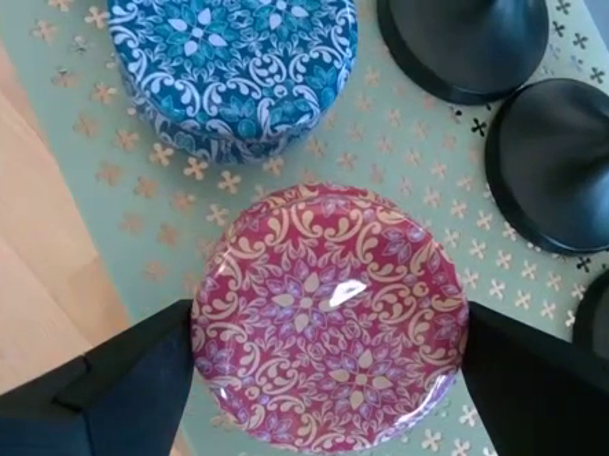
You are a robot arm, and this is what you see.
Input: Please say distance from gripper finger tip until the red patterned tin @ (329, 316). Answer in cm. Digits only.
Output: 1.7
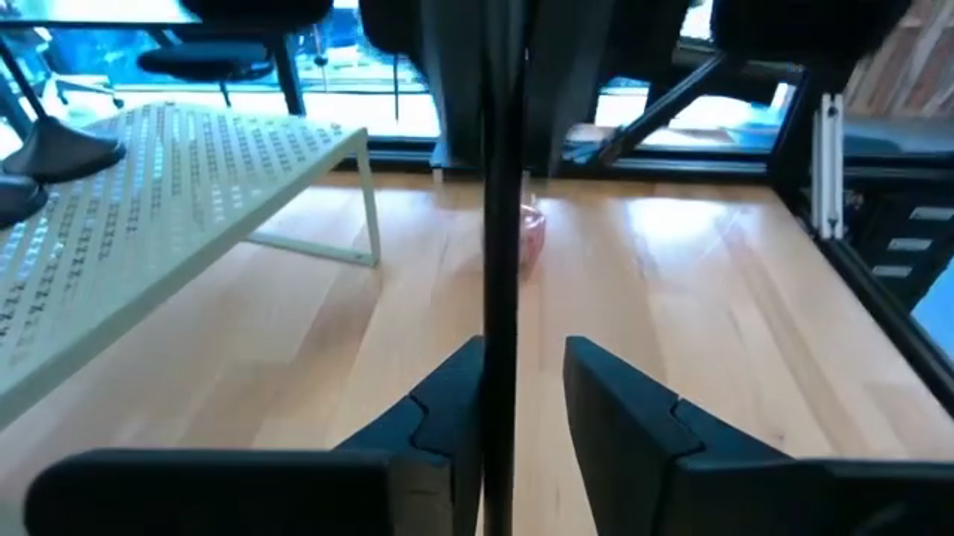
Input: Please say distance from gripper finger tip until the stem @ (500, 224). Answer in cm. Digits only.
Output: 4.2
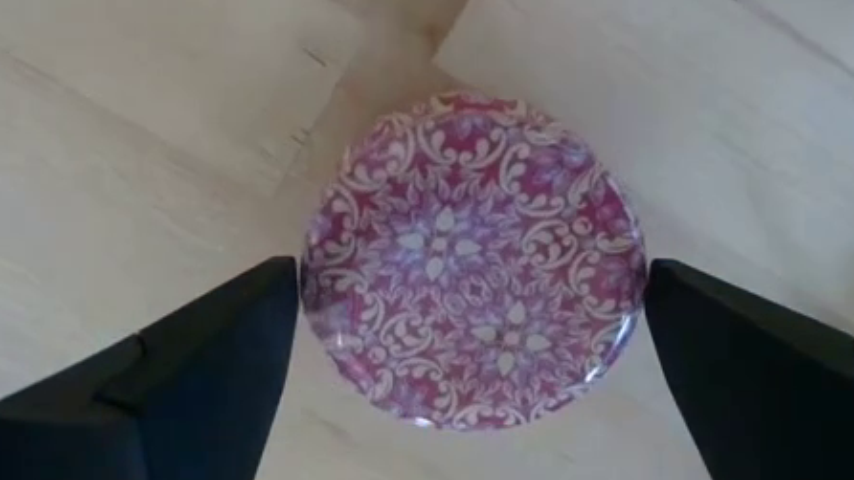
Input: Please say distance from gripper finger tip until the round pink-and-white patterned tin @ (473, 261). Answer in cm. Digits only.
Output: 1.4
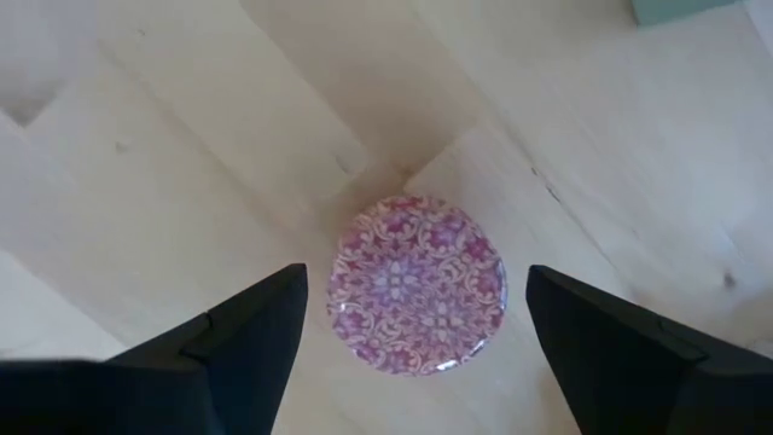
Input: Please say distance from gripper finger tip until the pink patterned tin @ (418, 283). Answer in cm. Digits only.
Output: 1.8
